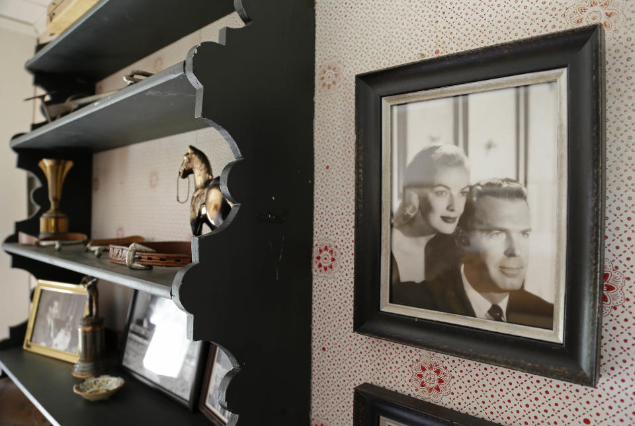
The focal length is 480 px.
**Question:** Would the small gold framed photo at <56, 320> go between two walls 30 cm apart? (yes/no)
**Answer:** Yes.

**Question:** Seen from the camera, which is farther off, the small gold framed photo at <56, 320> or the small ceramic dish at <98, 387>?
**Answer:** The small gold framed photo.

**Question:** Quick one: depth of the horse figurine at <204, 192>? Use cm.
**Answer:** 79.2 cm.

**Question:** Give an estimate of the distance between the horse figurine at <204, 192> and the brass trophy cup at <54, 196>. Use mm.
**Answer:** 693 mm.

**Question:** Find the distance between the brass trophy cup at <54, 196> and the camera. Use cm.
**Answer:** 126.2 cm.

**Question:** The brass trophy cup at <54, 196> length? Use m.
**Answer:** 0.199 m.

